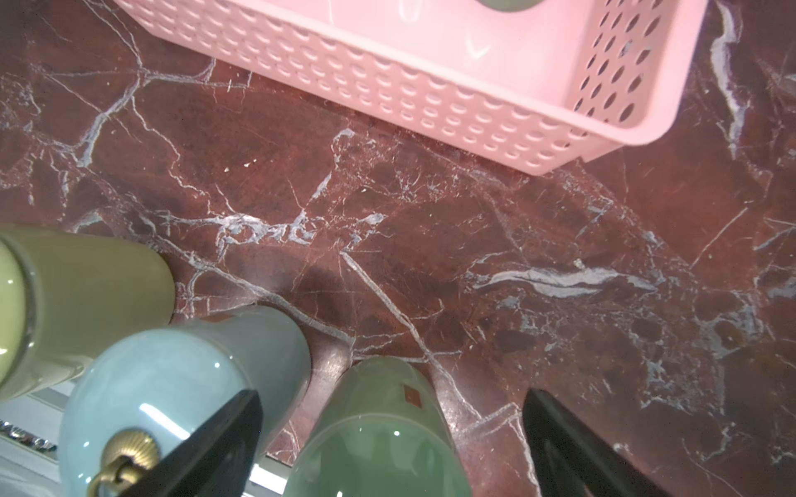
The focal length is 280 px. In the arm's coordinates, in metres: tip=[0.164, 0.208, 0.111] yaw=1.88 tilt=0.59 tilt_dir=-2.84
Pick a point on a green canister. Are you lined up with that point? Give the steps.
Green canister: at (378, 447)
Where the gripper would land: (392, 341)
Error right in the picture ≈ -0.006 m
Error up in the picture ≈ -0.022 m
Picture right, in the arm's axes = (cos(yaw), sin(yaw)) = (cos(1.88), sin(1.88)) = (-0.304, 0.953)
Picture up, in the arm's axes = (-sin(yaw), cos(yaw)) = (-0.953, -0.304)
Move = error right × picture right + error up × picture up = -0.006 × (-0.304, 0.953) + (-0.022) × (-0.953, -0.304) = (0.023, 0.001) m
Goal = tip + move = (0.164, 0.208) + (0.023, 0.001) = (0.187, 0.209) m
Distance to move = √(0.023² + 0.001²) = 0.023 m
Lined up (within 0.02 m)? 0.023 ≥ 0.02, so no
